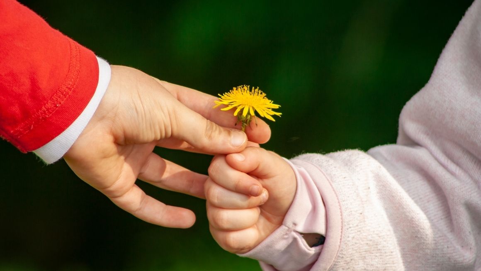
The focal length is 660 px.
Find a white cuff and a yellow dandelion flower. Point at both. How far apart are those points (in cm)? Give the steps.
White cuff: pixel (79, 123), depth: about 33.6 cm
Yellow dandelion flower: pixel (247, 104), depth: about 35.0 cm
Gap in the image plane: about 8.6 cm
Depth gap = 35.0 - 33.6 = 1.4 cm
Straight-line distance = sqrt(gap in the image plane^2 + depth gap^2) = sqrt(8.6^2 + 1.4^2) = 8.7 cm
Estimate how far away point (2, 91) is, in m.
0.319
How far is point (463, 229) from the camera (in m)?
0.366
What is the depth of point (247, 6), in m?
0.481
